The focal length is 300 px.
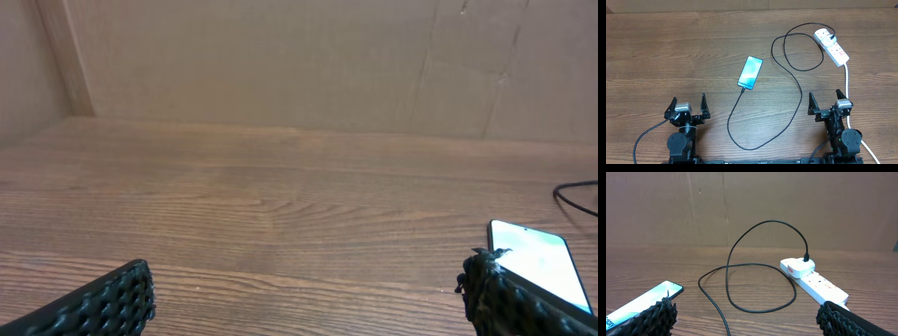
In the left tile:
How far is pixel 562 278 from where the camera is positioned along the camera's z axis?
0.295m

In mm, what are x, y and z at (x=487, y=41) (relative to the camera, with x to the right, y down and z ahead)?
(327, -221, 524)

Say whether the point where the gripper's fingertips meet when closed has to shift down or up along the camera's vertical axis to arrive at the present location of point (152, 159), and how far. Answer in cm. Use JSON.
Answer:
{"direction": "up", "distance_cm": 4.9}

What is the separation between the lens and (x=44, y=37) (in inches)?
23.24

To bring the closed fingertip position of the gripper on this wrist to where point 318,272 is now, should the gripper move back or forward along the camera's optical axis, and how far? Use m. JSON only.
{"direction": "forward", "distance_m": 0.212}

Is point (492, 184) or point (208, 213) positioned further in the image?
point (492, 184)

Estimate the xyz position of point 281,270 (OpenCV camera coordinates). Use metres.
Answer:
(-0.018, 0.103, 0.308)

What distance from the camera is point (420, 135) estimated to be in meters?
0.604

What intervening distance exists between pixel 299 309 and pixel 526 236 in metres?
0.273

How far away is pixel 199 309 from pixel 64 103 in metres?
0.627

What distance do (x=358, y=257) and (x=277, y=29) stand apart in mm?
423

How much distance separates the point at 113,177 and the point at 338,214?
0.339m

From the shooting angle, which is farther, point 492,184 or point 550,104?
point 550,104

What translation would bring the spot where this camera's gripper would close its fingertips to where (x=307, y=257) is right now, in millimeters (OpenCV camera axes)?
(9, 62, 228)

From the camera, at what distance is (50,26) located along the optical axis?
22.77 inches

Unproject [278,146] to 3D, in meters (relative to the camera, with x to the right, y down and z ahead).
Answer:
(-0.040, -0.041, 0.552)

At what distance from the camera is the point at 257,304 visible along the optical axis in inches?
10.78

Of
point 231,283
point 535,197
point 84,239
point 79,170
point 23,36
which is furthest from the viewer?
point 23,36

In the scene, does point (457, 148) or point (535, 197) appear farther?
point (457, 148)

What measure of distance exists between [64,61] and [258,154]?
0.457 m

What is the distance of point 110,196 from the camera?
411 millimetres

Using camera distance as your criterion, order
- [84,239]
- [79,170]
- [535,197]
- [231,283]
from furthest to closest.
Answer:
[79,170]
[535,197]
[84,239]
[231,283]

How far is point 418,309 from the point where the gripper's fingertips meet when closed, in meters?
0.227

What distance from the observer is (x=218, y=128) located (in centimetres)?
62.1

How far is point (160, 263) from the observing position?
0.312 m

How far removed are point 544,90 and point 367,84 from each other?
12.70 inches

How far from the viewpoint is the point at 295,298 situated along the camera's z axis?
0.280 metres
